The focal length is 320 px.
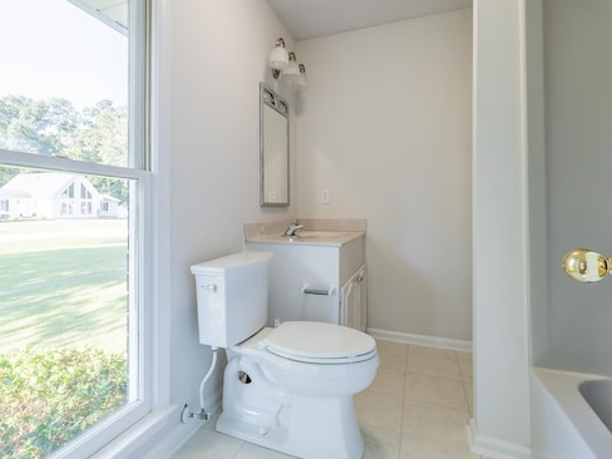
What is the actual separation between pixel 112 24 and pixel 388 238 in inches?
82.4

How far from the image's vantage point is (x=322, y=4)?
2.19 meters

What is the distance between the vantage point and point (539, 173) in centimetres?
133

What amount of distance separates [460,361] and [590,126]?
5.12ft

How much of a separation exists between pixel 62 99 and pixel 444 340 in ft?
8.48

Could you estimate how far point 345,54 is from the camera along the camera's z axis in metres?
2.56

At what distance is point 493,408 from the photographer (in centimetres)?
140

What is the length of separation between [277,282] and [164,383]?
76cm

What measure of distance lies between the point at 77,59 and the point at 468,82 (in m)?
2.35

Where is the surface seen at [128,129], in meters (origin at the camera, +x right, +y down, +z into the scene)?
(-0.69, -0.39, 1.20)

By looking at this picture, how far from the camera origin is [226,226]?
171cm

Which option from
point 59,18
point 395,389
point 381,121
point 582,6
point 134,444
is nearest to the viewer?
point 59,18

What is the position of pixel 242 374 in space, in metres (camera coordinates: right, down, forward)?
(-0.31, 0.69, 1.54)

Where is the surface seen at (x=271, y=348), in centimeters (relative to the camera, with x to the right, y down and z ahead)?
(-15, 48, 131)

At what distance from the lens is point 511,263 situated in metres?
1.38

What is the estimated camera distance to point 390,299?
2531mm

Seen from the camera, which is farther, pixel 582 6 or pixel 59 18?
pixel 582 6

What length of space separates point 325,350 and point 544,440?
813mm

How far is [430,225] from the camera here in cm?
243

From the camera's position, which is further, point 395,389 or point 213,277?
point 395,389

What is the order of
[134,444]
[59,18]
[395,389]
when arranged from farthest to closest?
[395,389] > [134,444] > [59,18]

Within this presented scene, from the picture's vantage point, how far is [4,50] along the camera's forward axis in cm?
79
